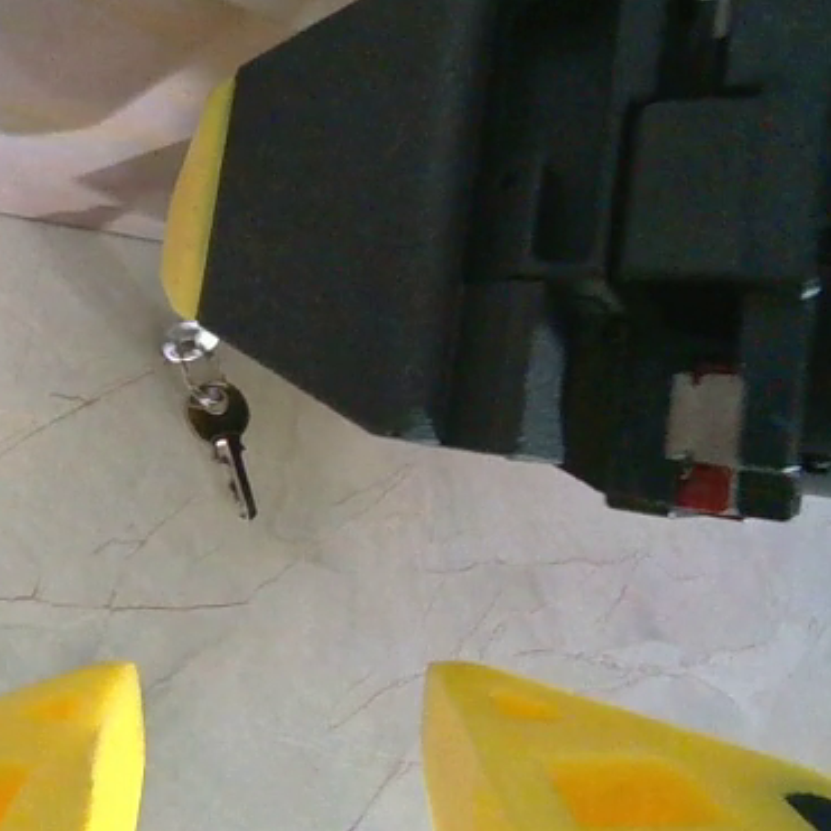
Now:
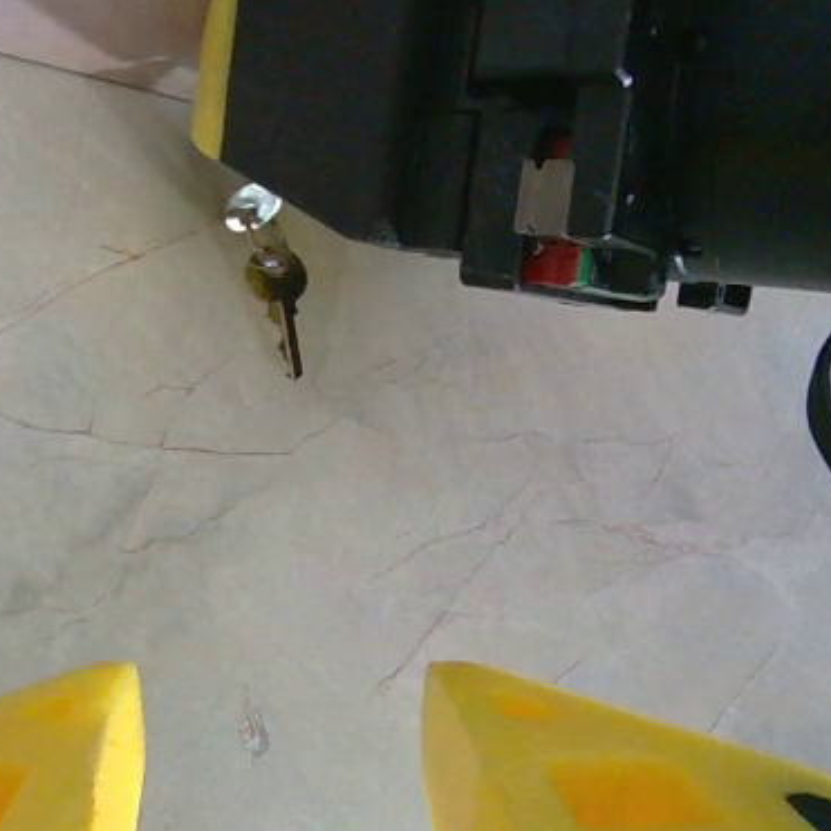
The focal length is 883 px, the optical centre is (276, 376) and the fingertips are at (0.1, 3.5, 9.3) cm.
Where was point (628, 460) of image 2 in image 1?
[591, 581]
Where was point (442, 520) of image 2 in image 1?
[400, 662]
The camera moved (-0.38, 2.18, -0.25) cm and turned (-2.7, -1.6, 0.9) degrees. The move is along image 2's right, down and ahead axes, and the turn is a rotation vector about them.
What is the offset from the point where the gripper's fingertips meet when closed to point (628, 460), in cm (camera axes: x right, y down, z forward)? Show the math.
Same point in image 1: (591, 581)
Lens distortion: small
Without the rotation = (591, 581) rotated by (2.7, 1.6, -0.9) degrees = (619, 534)
Disparity in y = 534 − 460 = 74 px
Pixels from centre = 534 − 376 = 158 px
Depth = (focal length × move down − pixels from centre × move ahead) ÷ disparity = (883 × 2.18 − 158 × (-0.25)) ÷ 74 = (1924.94 − (-39.5)) ÷ 74 = 1964.44 ÷ 74 = 26.5 cm
Right of the camera = (x − centre x) × depth ÷ focal length = (628 − 276) × 26.5 ÷ 883 = 10.6 cm
Down from the camera = (y − centre y) × depth ÷ focal length = (460 − 376) × 26.5 ÷ 883 = 2.5 cm
Offset = (right, down, depth) − fingertips = (10.6, 2.5, 26.5) − (0.1, 3.5, 9.3) = (10.5, -1.0, 17.2) cm
Between the fingers? no
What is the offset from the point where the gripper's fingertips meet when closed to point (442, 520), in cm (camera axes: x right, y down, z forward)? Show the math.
Same point in image 1: (400, 662)
Lens distortion: small
Without the rotation = (400, 662) rotated by (2.7, 1.6, -0.9) degrees = (427, 616)
Disparity in y = 616 − 520 = 96 px
Pixels from centre = 616 − 376 = 240 px
Depth = (focal length × move down − pixels from centre × move ahead) ÷ disparity = (883 × 2.18 − 240 × (-0.25)) ÷ 96 = (1924.94 − (-60)) ÷ 96 = 1984.94 ÷ 96 = 20.7 cm
Right of the camera = (x − centre x) × depth ÷ focal length = (442 − 276) × 20.7 ÷ 883 = 3.9 cm
Down from the camera = (y − centre y) × depth ÷ focal length = (520 − 376) × 20.7 ÷ 883 = 3.4 cm
Offset = (right, down, depth) − fingertips = (3.9, 3.4, 20.7) − (0.1, 3.5, 9.3) = (3.8, -0.1, 11.4) cm
Between the fingers? no
